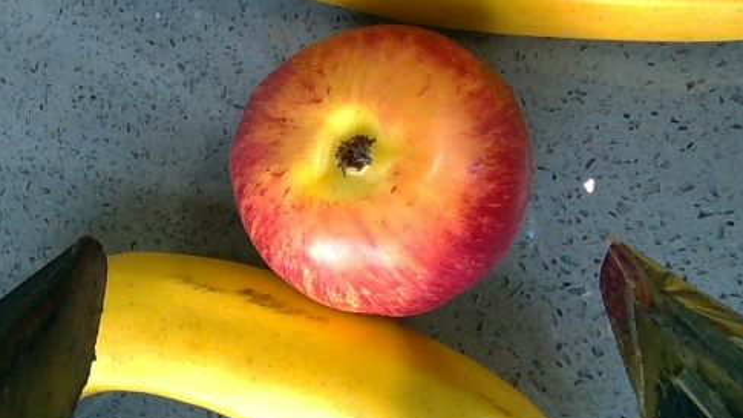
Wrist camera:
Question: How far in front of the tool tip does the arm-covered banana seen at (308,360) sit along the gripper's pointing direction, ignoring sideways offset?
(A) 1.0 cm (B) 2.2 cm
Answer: B

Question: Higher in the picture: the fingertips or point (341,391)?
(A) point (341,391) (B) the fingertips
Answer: B

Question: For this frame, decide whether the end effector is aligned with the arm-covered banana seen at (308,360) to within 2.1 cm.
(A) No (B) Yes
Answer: A

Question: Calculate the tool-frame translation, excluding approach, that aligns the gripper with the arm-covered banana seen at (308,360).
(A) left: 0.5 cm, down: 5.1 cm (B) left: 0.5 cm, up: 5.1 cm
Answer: A

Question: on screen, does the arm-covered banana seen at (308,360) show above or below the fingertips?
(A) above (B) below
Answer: B

